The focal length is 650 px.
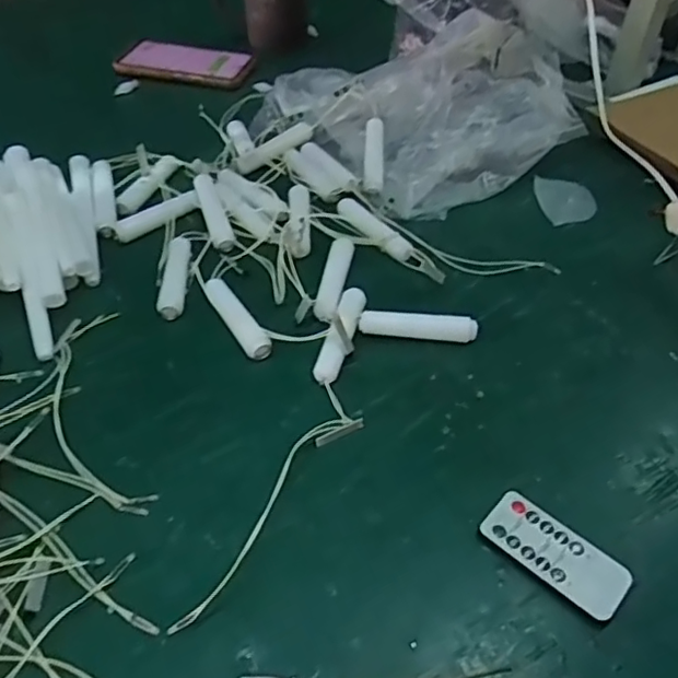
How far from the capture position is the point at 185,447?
441 millimetres

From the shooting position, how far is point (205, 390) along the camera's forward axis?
0.47 m

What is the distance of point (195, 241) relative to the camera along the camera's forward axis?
1.893ft

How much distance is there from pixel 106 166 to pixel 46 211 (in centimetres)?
11.2

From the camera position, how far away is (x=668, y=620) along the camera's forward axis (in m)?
0.36

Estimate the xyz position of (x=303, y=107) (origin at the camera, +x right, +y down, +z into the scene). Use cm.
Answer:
(-3.9, -25.1, 70.1)

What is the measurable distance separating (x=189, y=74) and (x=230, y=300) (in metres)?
0.44

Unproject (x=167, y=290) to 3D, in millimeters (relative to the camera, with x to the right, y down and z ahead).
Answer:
(-142, -40, 534)

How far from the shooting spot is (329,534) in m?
0.39

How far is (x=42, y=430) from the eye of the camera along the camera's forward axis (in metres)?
0.43

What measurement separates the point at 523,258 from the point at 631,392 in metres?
0.16

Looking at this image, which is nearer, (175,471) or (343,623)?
(343,623)

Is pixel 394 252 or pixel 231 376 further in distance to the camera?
pixel 394 252

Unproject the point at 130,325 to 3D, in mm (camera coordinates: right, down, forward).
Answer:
(-167, -11, 518)

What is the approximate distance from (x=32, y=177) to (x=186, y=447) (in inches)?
11.83

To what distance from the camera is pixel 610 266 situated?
0.57 m

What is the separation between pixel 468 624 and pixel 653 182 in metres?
0.48

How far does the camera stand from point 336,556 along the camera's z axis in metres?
0.38

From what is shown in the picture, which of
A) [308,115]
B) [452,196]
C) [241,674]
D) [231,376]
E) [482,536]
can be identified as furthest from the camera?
[308,115]

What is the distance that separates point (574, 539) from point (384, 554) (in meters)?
0.12

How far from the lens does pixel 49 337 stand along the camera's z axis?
0.50 m

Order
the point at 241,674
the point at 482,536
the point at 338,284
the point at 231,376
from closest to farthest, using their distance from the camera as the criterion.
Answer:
the point at 241,674, the point at 482,536, the point at 231,376, the point at 338,284

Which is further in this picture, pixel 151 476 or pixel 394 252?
pixel 394 252
